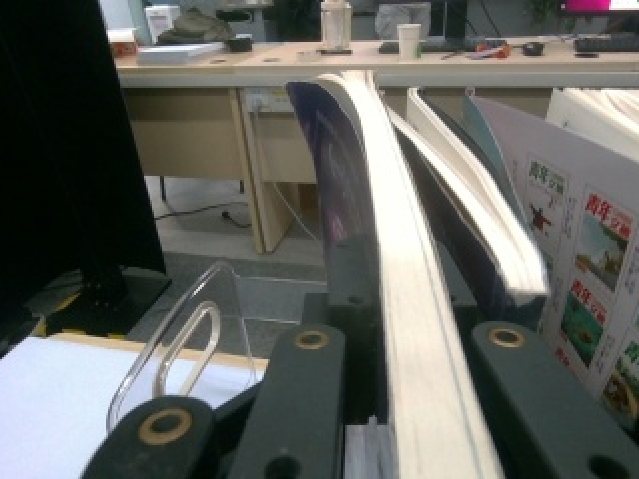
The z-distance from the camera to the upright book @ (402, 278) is 0.076 m.
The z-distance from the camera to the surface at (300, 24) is 4.096 m.
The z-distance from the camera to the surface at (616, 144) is 0.144 m.
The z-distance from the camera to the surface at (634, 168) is 0.120 m.
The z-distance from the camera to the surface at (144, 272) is 1.668 m.
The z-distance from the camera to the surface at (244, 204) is 2.221 m.
